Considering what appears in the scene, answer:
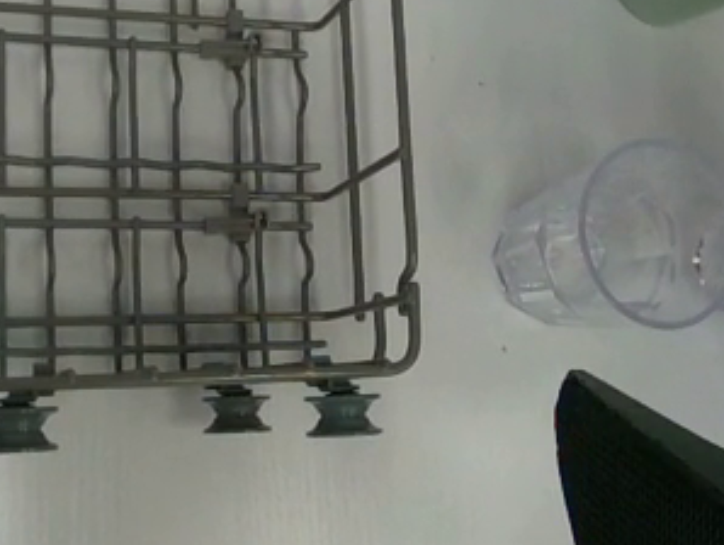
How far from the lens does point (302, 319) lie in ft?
1.455

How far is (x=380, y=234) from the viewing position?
470 mm

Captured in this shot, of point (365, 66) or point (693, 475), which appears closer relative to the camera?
point (693, 475)

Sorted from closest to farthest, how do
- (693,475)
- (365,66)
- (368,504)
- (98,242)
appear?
(693,475)
(98,242)
(368,504)
(365,66)

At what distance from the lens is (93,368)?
0.406 meters

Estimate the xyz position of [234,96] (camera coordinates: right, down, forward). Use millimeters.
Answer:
(-61, -83, 448)

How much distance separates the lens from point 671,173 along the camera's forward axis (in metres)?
0.443

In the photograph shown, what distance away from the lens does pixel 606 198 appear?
43.7 centimetres

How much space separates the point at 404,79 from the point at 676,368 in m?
0.242

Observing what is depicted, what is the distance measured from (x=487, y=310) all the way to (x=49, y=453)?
0.730ft

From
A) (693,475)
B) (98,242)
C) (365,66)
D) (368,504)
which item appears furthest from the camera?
(365,66)

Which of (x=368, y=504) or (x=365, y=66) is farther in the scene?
(x=365, y=66)

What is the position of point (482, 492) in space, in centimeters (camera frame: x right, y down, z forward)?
(5.8, 10.7, 47.2)

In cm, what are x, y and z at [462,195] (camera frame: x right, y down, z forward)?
(5.0, -3.9, 48.9)

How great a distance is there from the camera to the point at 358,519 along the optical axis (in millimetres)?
446

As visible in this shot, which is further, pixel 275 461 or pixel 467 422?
pixel 467 422

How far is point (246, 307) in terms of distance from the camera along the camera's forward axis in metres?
0.437

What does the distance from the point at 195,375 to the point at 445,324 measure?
0.164m

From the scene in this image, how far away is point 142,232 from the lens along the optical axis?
1.387 ft

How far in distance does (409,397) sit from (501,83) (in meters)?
0.172

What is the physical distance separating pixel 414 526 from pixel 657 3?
1.002ft

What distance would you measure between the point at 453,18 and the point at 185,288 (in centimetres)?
20.2

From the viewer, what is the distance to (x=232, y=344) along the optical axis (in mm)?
428
